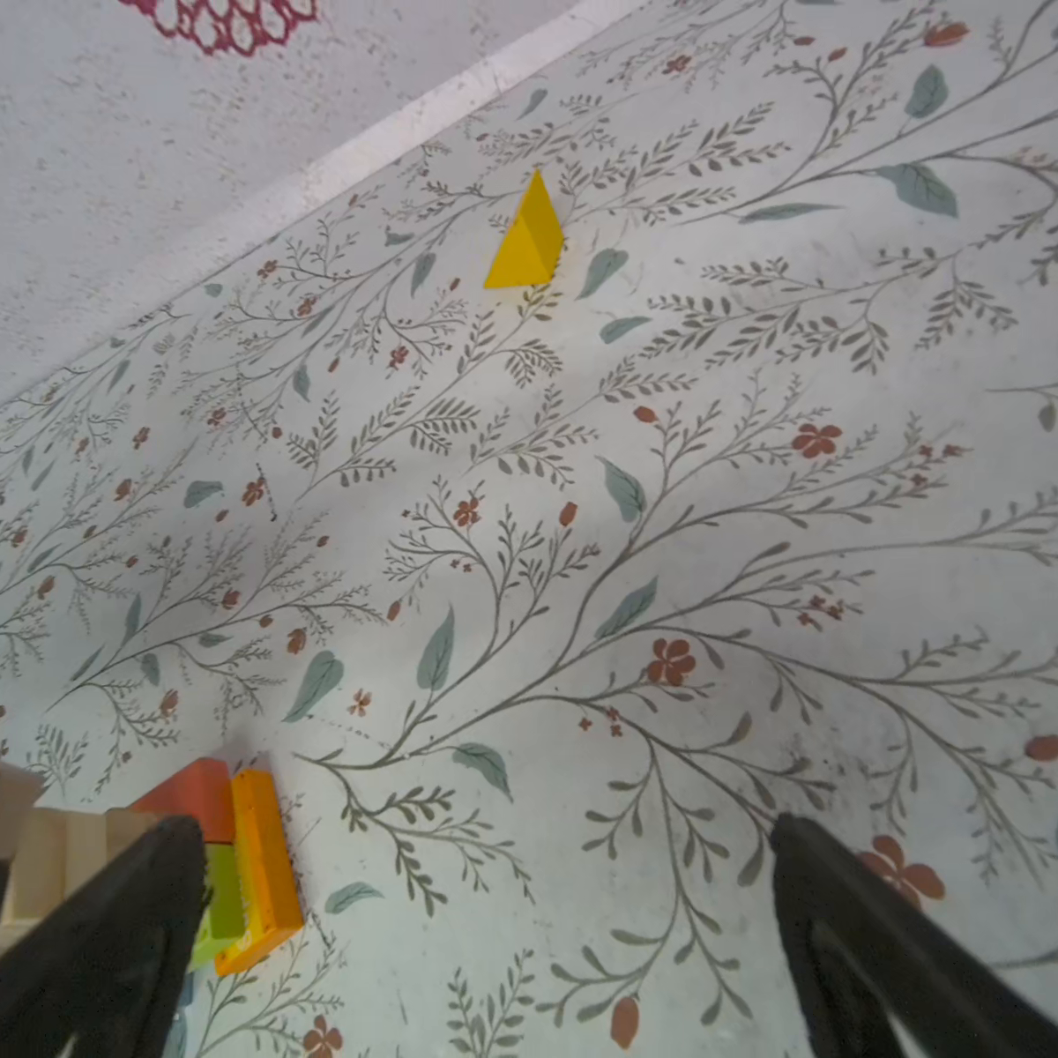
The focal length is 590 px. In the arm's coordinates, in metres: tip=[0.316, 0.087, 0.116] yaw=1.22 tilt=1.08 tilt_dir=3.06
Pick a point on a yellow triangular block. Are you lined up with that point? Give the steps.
Yellow triangular block: pixel (527, 255)
Spot straight below the gripper: (645, 874)
Gap right in the image ≈ -0.015 m
Gap up in the image ≈ 0.250 m
Image right, in the arm's axes = (cos(yaw), sin(yaw)) = (cos(1.22), sin(1.22)) = (0.344, 0.939)
Image up, in the arm's axes = (-sin(yaw), cos(yaw)) = (-0.939, 0.344)
Move = gap right · image right + gap up · image up = -0.015 · (0.344, 0.939) + 0.250 · (-0.939, 0.344) = (-0.240, 0.072) m
Goal = tip + move = (0.316, 0.087) + (-0.240, 0.072) = (0.076, 0.159) m
Length of the move = √((-0.240)² + 0.072²) = 0.251 m
Lined up (within 0.02 m)? 0.251 ≥ 0.02, so no
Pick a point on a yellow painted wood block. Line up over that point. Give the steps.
Yellow painted wood block: pixel (263, 857)
Spot straight below the gripper: (645, 874)
Gap right in the image ≈ -0.135 m
Gap up in the image ≈ 0.008 m
Image right, in the arm's axes = (cos(yaw), sin(yaw)) = (cos(1.22), sin(1.22)) = (0.344, 0.939)
Image up, in the arm's axes = (-sin(yaw), cos(yaw)) = (-0.939, 0.344)
Move = gap right · image right + gap up · image up = -0.135 · (0.344, 0.939) + 0.008 · (-0.939, 0.344) = (-0.054, -0.124) m
Goal = tip + move = (0.316, 0.087) + (-0.054, -0.124) = (0.262, -0.037) m
Length of the move = √((-0.054)² + (-0.124)²) = 0.135 m
Lined up before moving (within 0.02 m)? 0.135 ≥ 0.02, so no
